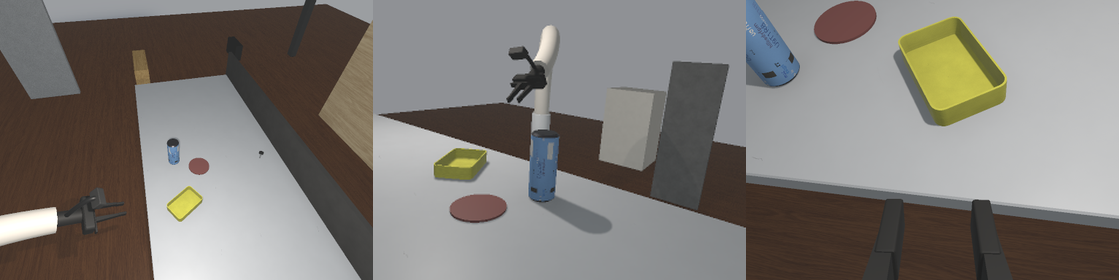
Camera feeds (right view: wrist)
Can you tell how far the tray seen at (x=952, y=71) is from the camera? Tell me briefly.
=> That's 36.9 centimeters.
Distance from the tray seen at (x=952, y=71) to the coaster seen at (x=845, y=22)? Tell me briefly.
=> Around 20.3 centimeters, point to point.
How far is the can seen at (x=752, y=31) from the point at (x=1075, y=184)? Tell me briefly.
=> The distance is about 37.4 centimeters.
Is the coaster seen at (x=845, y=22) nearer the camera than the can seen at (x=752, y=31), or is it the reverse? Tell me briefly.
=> The can, by the look of it.
